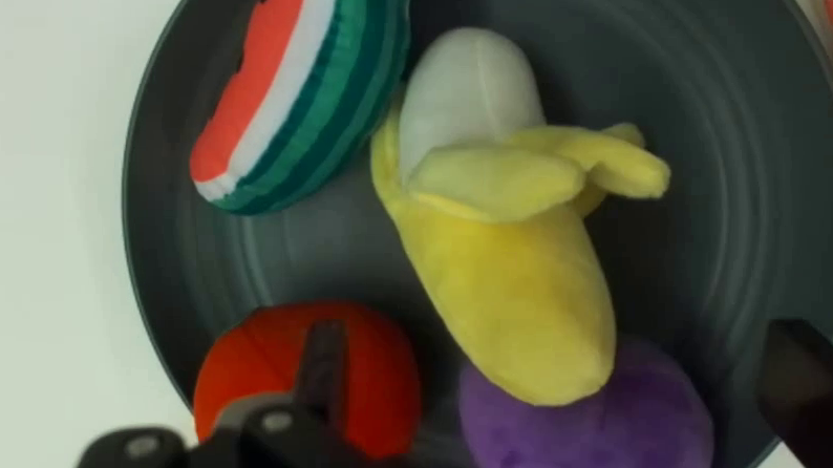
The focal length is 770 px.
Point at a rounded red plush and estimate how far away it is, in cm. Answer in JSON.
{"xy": [253, 357], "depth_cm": 26.0}
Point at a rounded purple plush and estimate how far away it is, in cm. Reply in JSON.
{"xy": [606, 454], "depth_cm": 23.5}
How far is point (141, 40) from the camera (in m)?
0.32
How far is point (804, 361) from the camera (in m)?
0.14
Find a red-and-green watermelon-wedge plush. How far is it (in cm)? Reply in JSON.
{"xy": [308, 89], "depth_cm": 22.4}
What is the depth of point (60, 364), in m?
0.36
